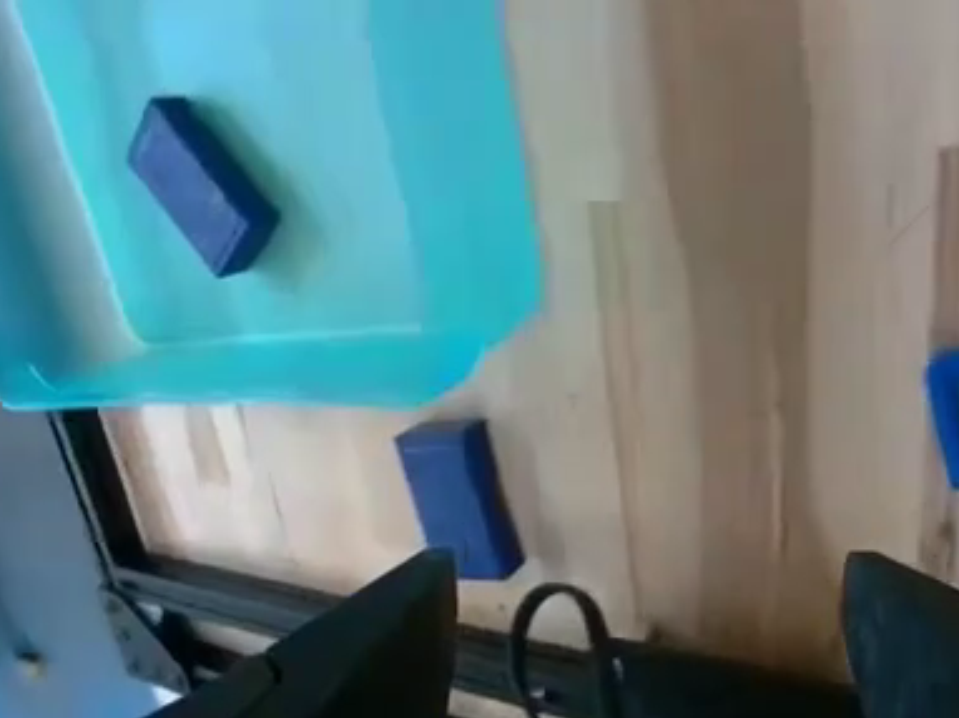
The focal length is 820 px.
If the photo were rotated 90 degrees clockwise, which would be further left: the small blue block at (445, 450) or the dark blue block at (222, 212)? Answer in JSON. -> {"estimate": "the small blue block"}
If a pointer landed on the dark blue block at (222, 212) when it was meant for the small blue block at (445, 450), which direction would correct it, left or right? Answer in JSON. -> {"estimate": "right"}
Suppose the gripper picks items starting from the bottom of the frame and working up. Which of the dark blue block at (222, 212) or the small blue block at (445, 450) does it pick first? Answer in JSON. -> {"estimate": "the small blue block"}
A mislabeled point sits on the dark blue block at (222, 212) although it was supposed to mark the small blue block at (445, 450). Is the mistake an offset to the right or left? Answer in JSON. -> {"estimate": "left"}
